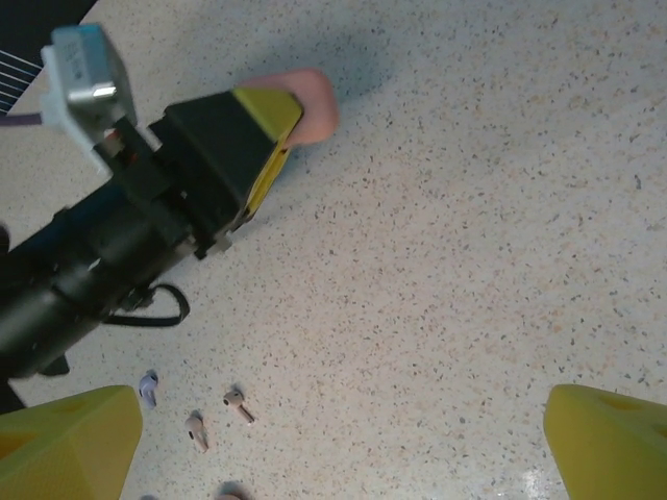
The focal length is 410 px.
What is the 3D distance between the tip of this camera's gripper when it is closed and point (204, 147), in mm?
148

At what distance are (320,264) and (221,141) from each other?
0.451ft

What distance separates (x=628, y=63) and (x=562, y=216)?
88mm

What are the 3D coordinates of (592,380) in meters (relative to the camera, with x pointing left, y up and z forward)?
(-0.141, -0.069, 0.221)

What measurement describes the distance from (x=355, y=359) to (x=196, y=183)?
0.552ft

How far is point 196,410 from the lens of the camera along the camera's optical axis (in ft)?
1.23

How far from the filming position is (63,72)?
195mm

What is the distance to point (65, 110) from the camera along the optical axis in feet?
0.64

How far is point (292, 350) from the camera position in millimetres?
323

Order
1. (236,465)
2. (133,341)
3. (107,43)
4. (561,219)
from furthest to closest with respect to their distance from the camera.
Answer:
(133,341), (236,465), (561,219), (107,43)

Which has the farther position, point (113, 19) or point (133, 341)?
point (113, 19)

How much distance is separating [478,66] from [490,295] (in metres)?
0.15

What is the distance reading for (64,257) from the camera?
18.5 cm

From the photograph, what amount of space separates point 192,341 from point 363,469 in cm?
19.3

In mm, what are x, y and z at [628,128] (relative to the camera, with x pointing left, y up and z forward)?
(-158, 68, 217)

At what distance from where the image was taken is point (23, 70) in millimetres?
552

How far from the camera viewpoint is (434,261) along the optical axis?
0.882ft

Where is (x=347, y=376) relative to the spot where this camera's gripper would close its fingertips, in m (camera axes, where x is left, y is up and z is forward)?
(-0.008, -0.055, 0.204)

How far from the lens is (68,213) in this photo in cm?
19.0

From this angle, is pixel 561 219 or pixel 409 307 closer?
pixel 561 219

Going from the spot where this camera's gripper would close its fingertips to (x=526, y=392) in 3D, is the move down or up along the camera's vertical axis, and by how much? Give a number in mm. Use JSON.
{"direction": "down", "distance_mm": 46}

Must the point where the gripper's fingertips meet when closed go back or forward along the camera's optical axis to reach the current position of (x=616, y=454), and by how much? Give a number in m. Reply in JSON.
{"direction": "back", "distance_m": 0.022}

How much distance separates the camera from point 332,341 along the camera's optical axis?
0.30 meters

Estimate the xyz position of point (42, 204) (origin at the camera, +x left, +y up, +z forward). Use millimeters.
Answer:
(389, 66, 537)

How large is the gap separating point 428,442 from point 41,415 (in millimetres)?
241

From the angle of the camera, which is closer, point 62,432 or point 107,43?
point 62,432

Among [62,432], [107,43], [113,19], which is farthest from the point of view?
[113,19]
